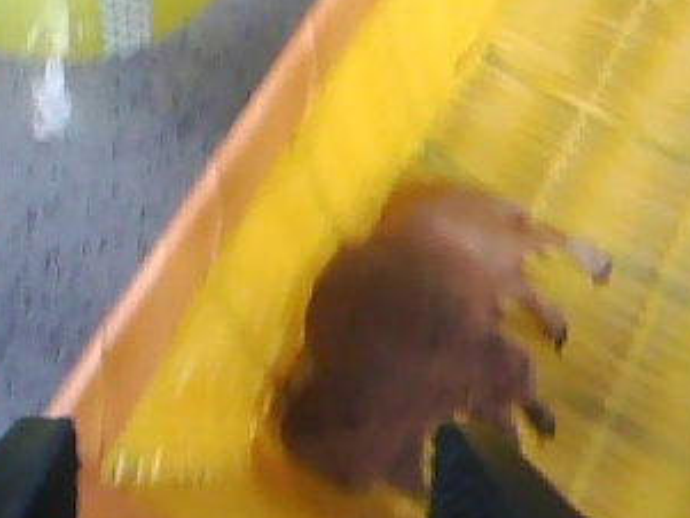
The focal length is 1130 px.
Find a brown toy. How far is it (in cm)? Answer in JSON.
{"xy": [409, 354], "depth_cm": 24.9}
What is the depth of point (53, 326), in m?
0.294
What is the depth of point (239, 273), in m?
0.233
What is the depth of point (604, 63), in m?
0.328
